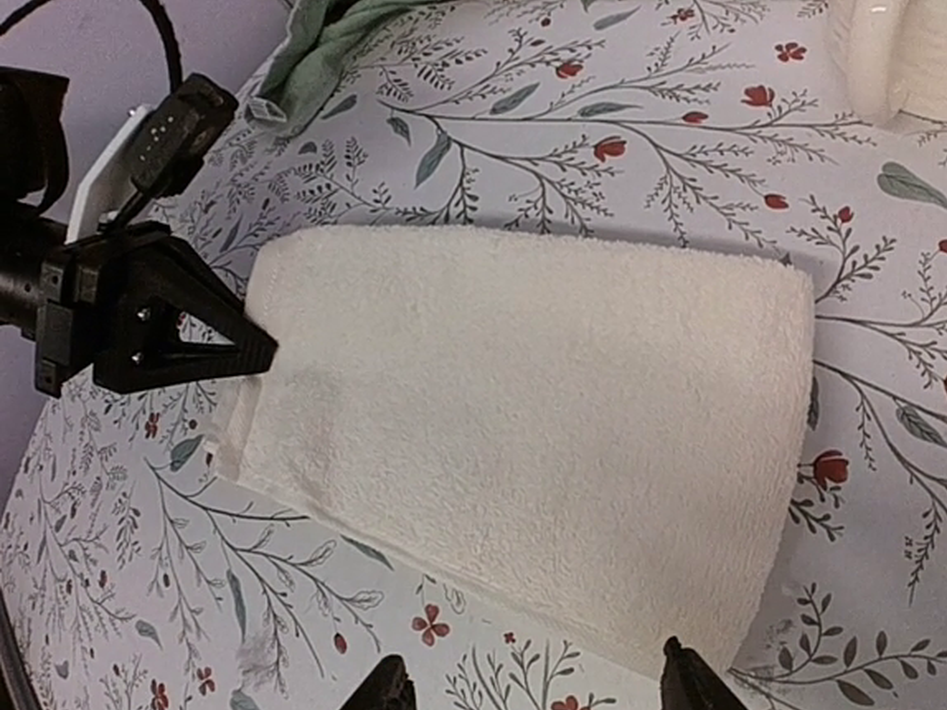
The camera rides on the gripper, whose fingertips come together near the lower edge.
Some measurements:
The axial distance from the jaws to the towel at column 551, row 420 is 9.7 centimetres.
